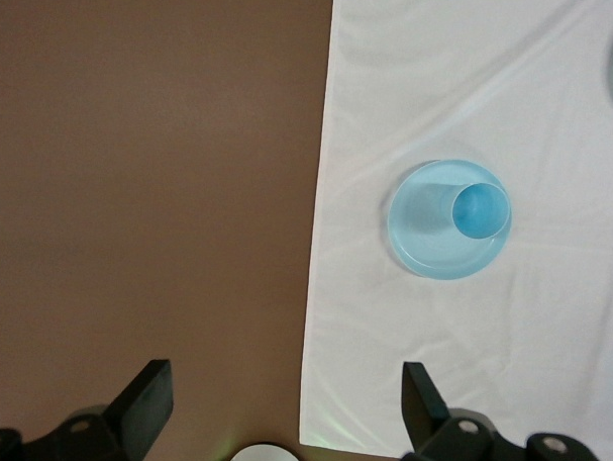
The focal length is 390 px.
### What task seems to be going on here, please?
It looks like a robot may be setting or clearing a table, though the exact task isn't certain.

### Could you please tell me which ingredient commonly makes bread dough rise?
Yeast

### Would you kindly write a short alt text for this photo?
Overhead view of light blue tableware on a white cloth beside a brown surface, with black gripper parts at the bottom edge.

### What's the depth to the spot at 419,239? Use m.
About 0.603 meters

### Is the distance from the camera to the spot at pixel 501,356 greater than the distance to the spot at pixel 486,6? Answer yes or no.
Yes

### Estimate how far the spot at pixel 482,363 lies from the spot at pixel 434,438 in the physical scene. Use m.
About 0.622 meters

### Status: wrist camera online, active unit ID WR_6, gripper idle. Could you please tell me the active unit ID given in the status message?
WR_6

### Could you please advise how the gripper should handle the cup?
Grip it gently by its sides and keep it upright while lifting.

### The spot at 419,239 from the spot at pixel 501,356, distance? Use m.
About 0.246 meters

